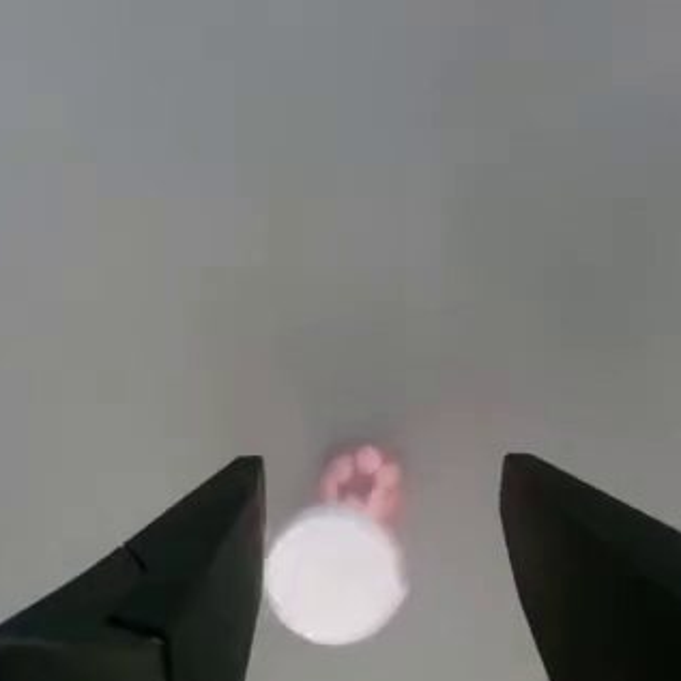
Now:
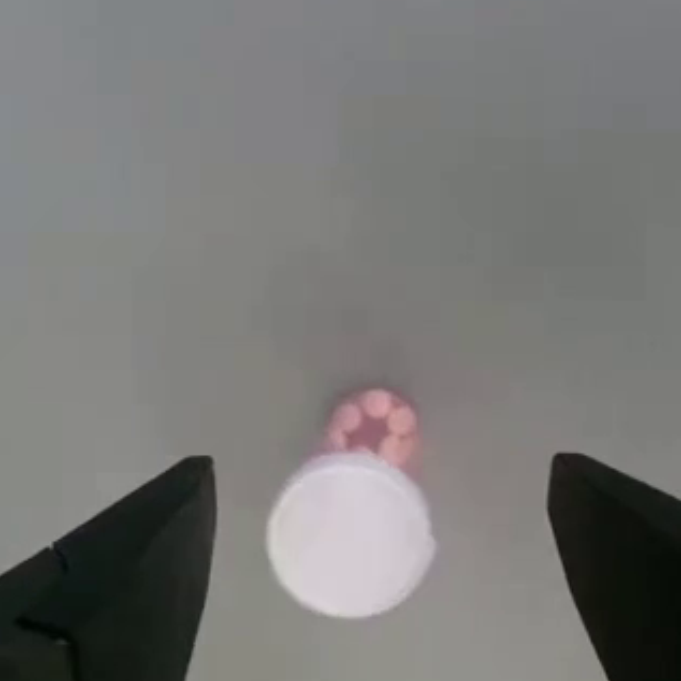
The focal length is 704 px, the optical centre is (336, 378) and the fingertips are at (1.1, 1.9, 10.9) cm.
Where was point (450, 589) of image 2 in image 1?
[420, 627]
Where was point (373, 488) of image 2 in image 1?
[358, 537]
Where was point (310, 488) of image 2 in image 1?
[302, 536]
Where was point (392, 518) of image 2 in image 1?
[373, 563]
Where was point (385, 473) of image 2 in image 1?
[370, 524]
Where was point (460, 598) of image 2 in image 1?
[429, 635]
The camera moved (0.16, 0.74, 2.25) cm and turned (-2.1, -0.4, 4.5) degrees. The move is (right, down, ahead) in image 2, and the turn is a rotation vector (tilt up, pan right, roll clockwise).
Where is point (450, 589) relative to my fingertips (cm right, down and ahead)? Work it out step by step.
Same point in image 1: (420, 627)
Lens distortion: small
Corrected for the turn = (420, 627) rotated by (2.1, 0.4, -4.5) degrees = (442, 591)
Shift in x = 442 − 450 = -8 px, too small to triangulate
Depth ≈ 17.3 cm
Right of the camera = (x − centre x) × depth / focal length = (450 − 336) × 17.3 / 704 = 2.8 cm
Down from the camera = (y − centre y) × depth / focal length = (589 − 378) × 17.3 / 704 = 5.2 cm
From the fingertips = (right, down, depth) − fingertips = (2.8, 5.2, 17.3) − (1.1, 1.9, 10.9) = (1.7, 3.3, 6.4) cm
Between the fingers? no
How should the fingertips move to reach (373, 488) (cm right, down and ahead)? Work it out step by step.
Same point in image 1: (358, 537)
Lens distortion: small
Corrected for the turn = (358, 537) rotated by (2.1, 0.4, -4.5) degrees = (374, 508)
Shift in y = 508 − 488 = 20 px
Pixels from centre = 508 − 378 = 130 px
Depth = (focal length × move down − pixels from centre × move ahead) / shift = (704 × 0.74 − 130 × 2.25) / 20 = (520.96 − 292.5) / 20 = 228.46 / 20 = 11.4 cm
Right of the camera = (x − centre x) × depth / focal length = (373 − 336) × 11.4 / 704 = 0.6 cm
Down from the camera = (y − centre y) × depth / focal length = (488 − 378) × 11.4 / 704 = 1.8 cm
From the fingertips = (right, down, depth) − fingertips = (0.6, 1.8, 11.4) − (1.1, 1.9, 10.9) = (-0.5, -0.1, 0.5) cm
Between the fingers? yes
